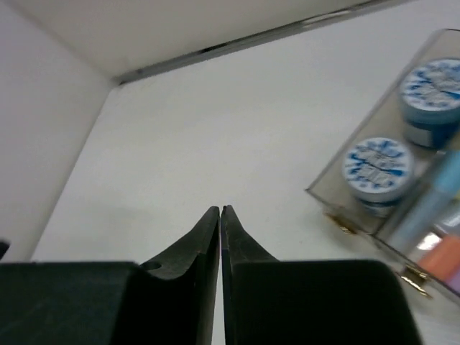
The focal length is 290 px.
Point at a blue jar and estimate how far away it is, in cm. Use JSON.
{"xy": [430, 89], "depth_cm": 26.4}
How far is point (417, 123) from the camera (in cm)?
27.8
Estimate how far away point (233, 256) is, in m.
0.082
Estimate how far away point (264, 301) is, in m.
0.031
